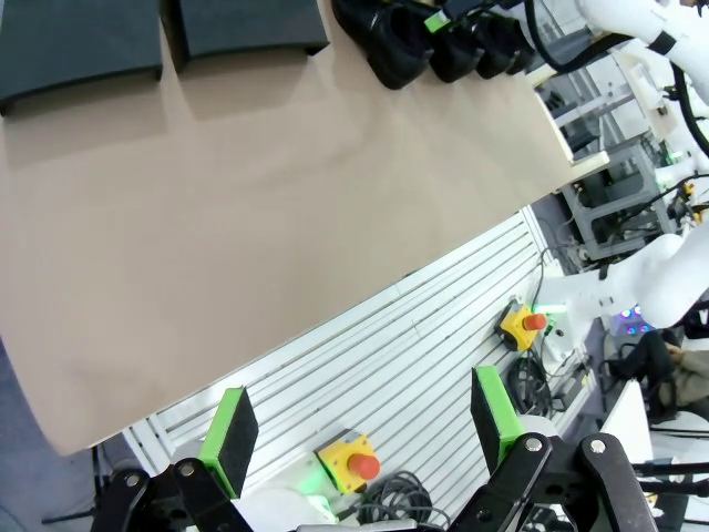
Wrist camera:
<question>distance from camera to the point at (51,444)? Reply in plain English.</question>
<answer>The z-distance from the camera to the point at (51,444) is 12.5 inches.</answer>
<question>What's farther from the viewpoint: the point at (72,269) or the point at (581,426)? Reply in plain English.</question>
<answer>Between the point at (72,269) and the point at (581,426), the more distant from the lens is the point at (581,426).</answer>
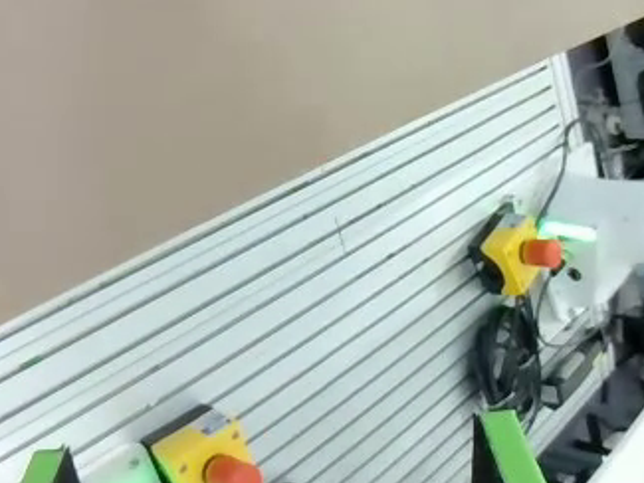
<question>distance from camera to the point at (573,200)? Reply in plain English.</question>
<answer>The z-distance from the camera to the point at (573,200) is 38.1 inches.</answer>
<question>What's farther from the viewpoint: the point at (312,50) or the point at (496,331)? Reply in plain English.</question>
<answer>Between the point at (312,50) and the point at (496,331), the more distant from the lens is the point at (496,331).</answer>
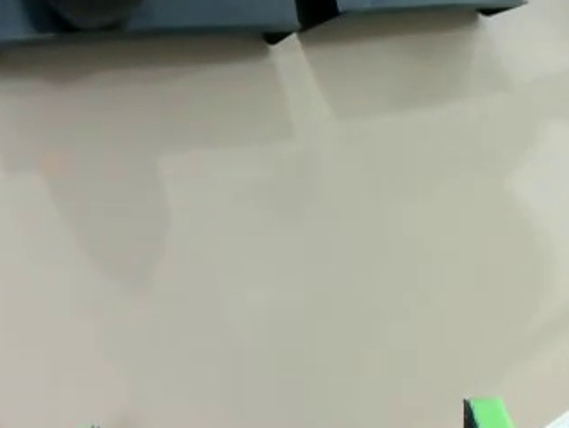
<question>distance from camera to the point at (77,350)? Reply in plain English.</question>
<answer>The z-distance from the camera to the point at (77,350) is 15.5 inches.</answer>
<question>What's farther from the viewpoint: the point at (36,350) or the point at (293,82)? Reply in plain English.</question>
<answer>Between the point at (36,350) and the point at (293,82), the more distant from the lens is the point at (293,82).</answer>
